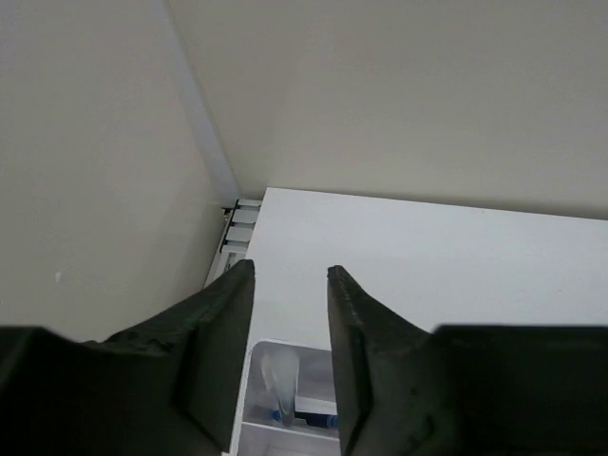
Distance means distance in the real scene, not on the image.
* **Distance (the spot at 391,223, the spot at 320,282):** 11.8 centimeters
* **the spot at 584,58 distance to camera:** 30.7 centimeters
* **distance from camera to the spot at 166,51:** 35.2 centimeters
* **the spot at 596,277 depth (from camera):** 40.0 centimeters
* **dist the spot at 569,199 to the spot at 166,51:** 46.8 centimeters
